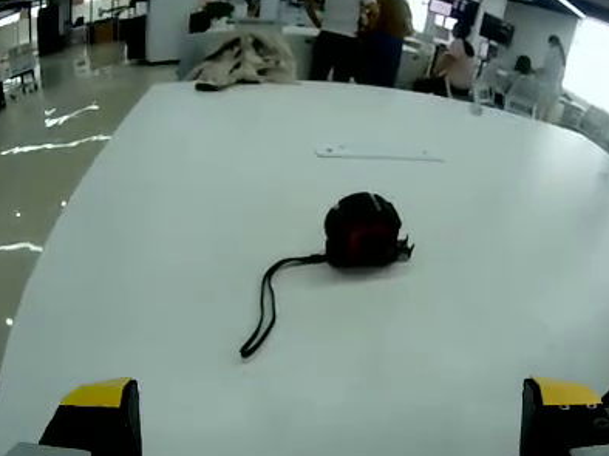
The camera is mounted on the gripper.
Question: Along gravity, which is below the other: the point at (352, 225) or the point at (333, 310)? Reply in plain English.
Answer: The point at (333, 310) is lower.

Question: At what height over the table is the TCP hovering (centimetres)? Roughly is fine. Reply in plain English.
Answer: The drop is 17 centimetres.

